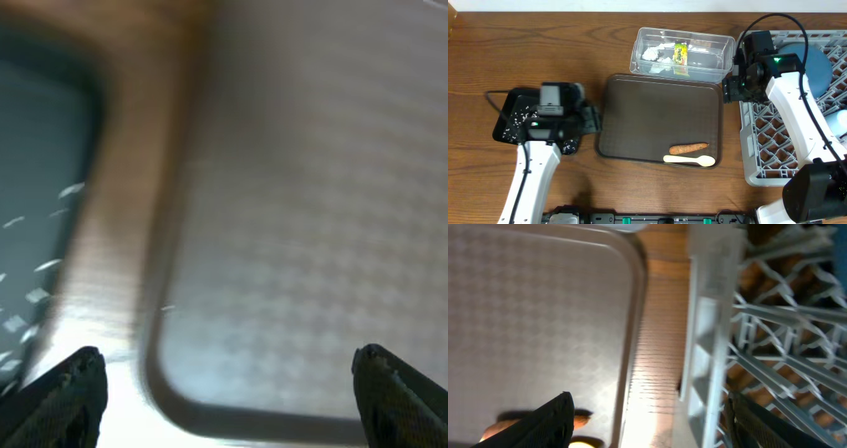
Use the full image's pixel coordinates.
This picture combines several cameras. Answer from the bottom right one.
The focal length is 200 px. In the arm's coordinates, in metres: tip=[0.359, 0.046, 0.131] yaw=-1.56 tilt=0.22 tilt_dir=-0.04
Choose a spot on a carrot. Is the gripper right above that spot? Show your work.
Carrot: pixel (494, 427)
Spot straight below the gripper: (644, 339)
Offset right in the picture ≈ -0.179 m
Offset up in the picture ≈ -0.105 m
Picture right, in the arm's axes = (cos(yaw), sin(yaw)) = (cos(-1.56), sin(-1.56)) = (0.011, -1.000)
Picture up, in the arm's axes = (-sin(yaw), cos(yaw)) = (1.000, 0.011)
Move = offset right × picture right + offset up × picture up = -0.179 × (0.011, -1.000) + (-0.105) × (1.000, 0.011) = (-0.107, 0.178) m
Target = tip + move = (0.359, 0.046) + (-0.107, 0.178) = (0.252, 0.224) m
Distance to move = √((-0.107)² + 0.178²) = 0.208 m
Lined up (within 0.02 m)? 0.208 ≥ 0.02, so no
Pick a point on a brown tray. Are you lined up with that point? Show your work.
Brown tray: pixel (541, 317)
Spot straight below the gripper: (644, 339)
Offset right in the picture ≈ -0.117 m
Offset up in the picture ≈ 0.025 m
Picture right, in the arm's axes = (cos(yaw), sin(yaw)) = (cos(-1.56), sin(-1.56)) = (0.011, -1.000)
Picture up, in the arm's axes = (-sin(yaw), cos(yaw)) = (1.000, 0.011)
Move = offset right × picture right + offset up × picture up = -0.117 × (0.011, -1.000) + 0.025 × (1.000, 0.011) = (0.024, 0.117) m
Target = tip + move = (0.359, 0.046) + (0.024, 0.117) = (0.383, 0.163) m
Distance to move = √(0.024² + 0.117²) = 0.119 m
Lined up (within 0.02 m)? 0.119 ≥ 0.02, so no
